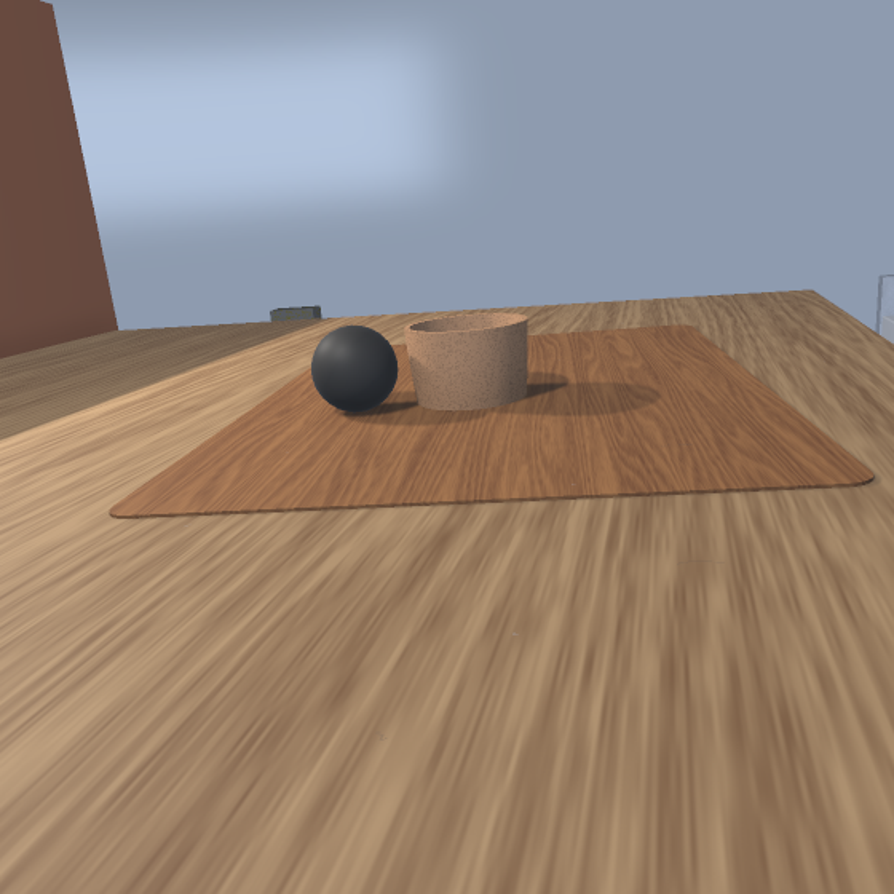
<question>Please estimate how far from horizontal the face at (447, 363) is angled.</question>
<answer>86 degrees</answer>
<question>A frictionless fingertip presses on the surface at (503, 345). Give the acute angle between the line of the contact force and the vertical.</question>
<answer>86 degrees</answer>
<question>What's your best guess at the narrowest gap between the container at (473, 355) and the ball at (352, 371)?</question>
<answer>0.009m</answer>
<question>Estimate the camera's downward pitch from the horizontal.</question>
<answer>16 degrees</answer>
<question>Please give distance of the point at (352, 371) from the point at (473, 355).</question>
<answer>0.089m</answer>
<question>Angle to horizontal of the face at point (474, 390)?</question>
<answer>85 degrees</answer>
